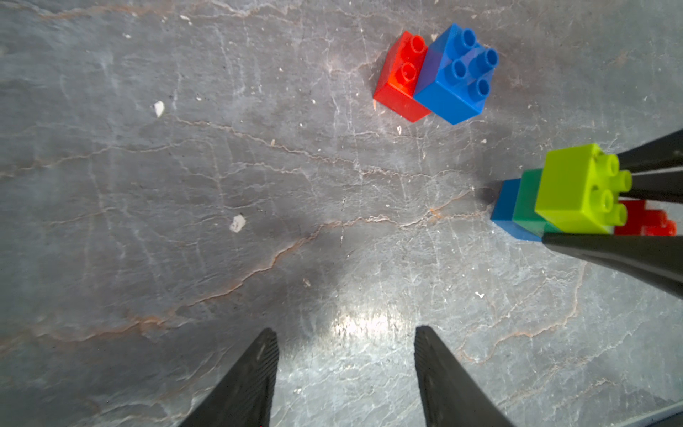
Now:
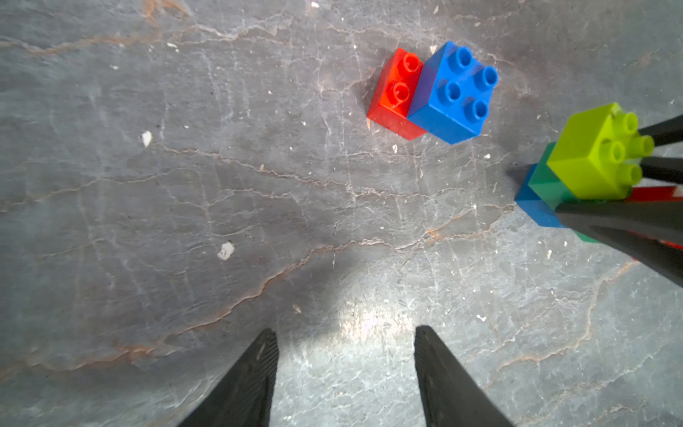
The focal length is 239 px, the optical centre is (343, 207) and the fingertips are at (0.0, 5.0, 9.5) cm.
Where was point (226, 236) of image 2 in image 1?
[238, 208]
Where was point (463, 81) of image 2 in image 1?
[467, 61]
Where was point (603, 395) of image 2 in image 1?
[588, 370]
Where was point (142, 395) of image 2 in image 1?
[152, 367]
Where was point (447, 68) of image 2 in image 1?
[453, 49]
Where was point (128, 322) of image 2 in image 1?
[139, 293]
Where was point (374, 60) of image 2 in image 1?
[380, 44]
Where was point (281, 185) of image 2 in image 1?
[291, 161]
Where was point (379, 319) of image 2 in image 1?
[385, 293]
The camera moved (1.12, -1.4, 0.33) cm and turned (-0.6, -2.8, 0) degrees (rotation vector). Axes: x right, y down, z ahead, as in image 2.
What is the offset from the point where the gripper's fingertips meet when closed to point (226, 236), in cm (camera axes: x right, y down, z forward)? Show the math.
In image 1: (238, 208)
Lens distortion: small
Corrected for the turn = (238, 208) rotated by (0.6, 2.8, 0) degrees = (252, 206)
Parallax in y = 206 - 236 = -30 px
Pixels from centre = 206 - 207 = -1 px
Depth = (focal length * move down - pixels from centre * move ahead) / parallax = (239 * (-1.4) - (-1) * 0.33) / (-30) = (-334.6 - (-0.33)) / (-30) = -334.27 / (-30) = 11.1 cm
Right of the camera = (x - centre x) * depth / focal length = (226 - 343) * 11.1 / 239 = -5.4 cm
Down from the camera = (y - centre y) * depth / focal length = (236 - 207) * 11.1 / 239 = 1.3 cm
Offset = (right, down, depth) - fingertips = (-5.4, 1.3, 11.1) - (0.0, 5.0, 9.5) = (-5.4, -3.7, 1.6) cm
Is that point where the fingertips would close? no
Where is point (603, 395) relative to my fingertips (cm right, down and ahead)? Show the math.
In image 1: (588, 370)
Lens distortion: small
Corrected for the turn = (588, 370) rotated by (0.6, 2.8, 0) degrees = (611, 375)
Parallax in y = 375 - 395 = -20 px
Pixels from centre = 375 - 207 = 168 px
Depth = (focal length * move down - pixels from centre * move ahead) / parallax = (239 * (-1.4) - 168 * 0.33) / (-20) = (-334.6 - 55.44) / (-20) = -390.04 / (-20) = 19.5 cm
Right of the camera ~ 21.3 cm
Down from the camera ~ 14.5 cm
Offset = (right, down, depth) - fingertips = (21.3, 14.5, 19.5) - (0.0, 5.0, 9.5) = (21.3, 9.5, 10.0) cm
Is that point where the fingertips would close? no
